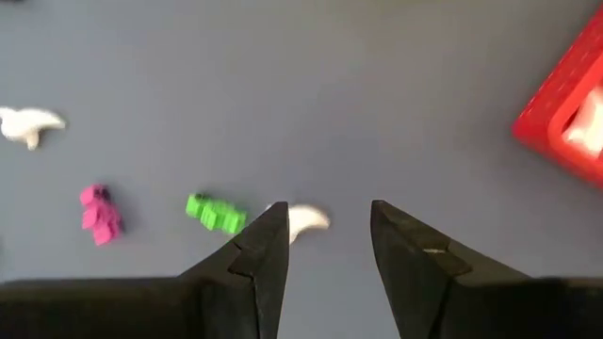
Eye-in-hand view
Question for the scene: gripper goes 4.7 in ahead in its facing direction — is the pink skeleton at (x=101, y=220) still beyond it?
[A] Yes [B] No

[B] No

From the jaws, how far left or right is the pink skeleton at (x=101, y=220)?
[A] 5 in left [B] 5 in right

[A] 5 in left

